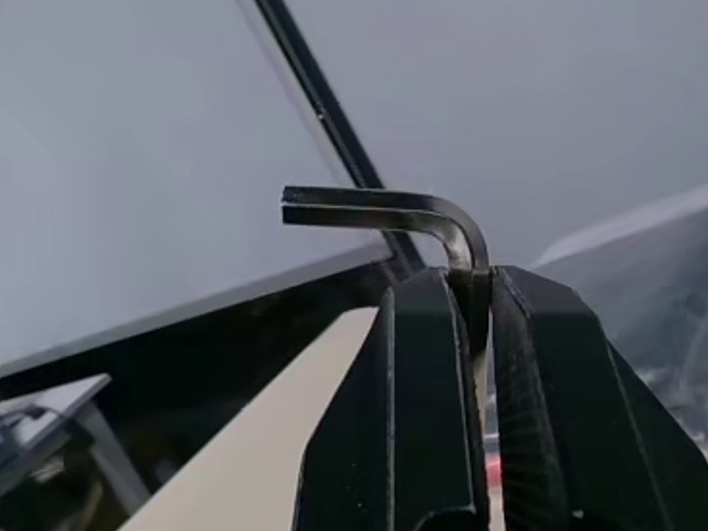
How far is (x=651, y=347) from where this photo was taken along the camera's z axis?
390 millimetres

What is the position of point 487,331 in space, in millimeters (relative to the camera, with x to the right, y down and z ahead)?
(18, 9, 102)

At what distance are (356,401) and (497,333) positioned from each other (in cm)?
2.8

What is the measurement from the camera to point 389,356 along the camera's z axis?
0.248 ft

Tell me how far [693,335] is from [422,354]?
355 mm

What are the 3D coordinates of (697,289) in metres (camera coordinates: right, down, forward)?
(0.189, 0.013, 0.415)

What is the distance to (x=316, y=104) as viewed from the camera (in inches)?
42.65

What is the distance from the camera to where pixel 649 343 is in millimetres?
394

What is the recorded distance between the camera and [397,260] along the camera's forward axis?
1136mm

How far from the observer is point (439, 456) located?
0.064 metres

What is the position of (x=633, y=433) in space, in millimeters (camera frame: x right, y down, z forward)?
(25, 15, 67)

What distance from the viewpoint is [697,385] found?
365 mm

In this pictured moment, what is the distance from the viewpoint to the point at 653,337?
396mm

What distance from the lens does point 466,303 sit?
0.325 feet
